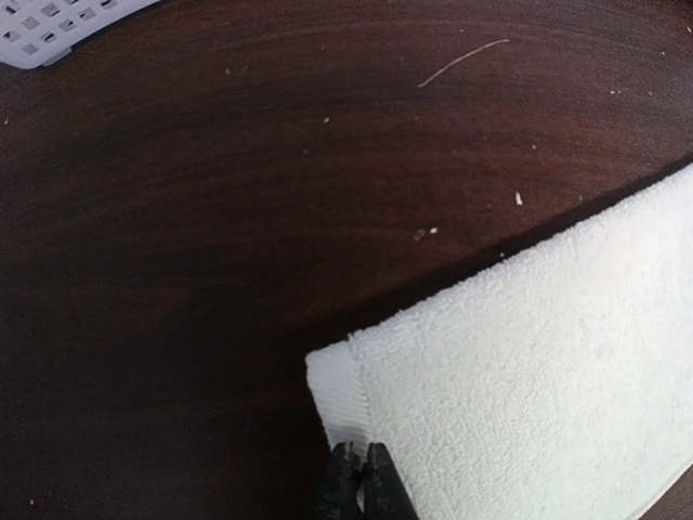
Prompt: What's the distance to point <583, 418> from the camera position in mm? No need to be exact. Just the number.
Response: 104

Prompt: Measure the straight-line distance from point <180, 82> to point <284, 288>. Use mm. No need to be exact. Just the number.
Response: 91

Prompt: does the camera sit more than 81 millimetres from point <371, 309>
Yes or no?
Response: Yes.

